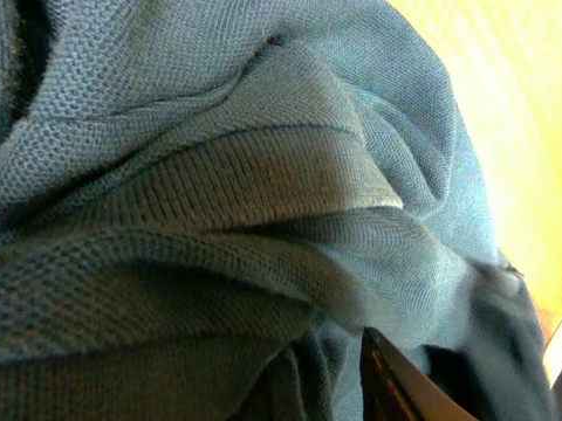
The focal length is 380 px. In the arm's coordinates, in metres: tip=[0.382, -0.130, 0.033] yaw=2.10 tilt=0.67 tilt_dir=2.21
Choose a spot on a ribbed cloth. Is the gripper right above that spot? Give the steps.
Ribbed cloth: pixel (201, 198)
Going straight down, the gripper lands at: (286, 345)
Error right in the image ≈ -0.014 m
Error up in the image ≈ 0.038 m
Image right, in the arm's axes = (cos(yaw), sin(yaw)) = (cos(2.10), sin(2.10)) = (-0.505, 0.863)
Image up, in the arm's axes = (-sin(yaw), cos(yaw)) = (-0.863, -0.505)
Move = error right × image right + error up × image up = -0.014 × (-0.505, 0.863) + 0.038 × (-0.863, -0.505) = (-0.026, -0.031) m
Target = tip + move = (0.382, -0.130) + (-0.026, -0.031) = (0.356, -0.161) m
Length of the move = √((-0.026)² + (-0.031)²) = 0.040 m
Lined up (within 0.02 m)? 0.040 ≥ 0.02, so no
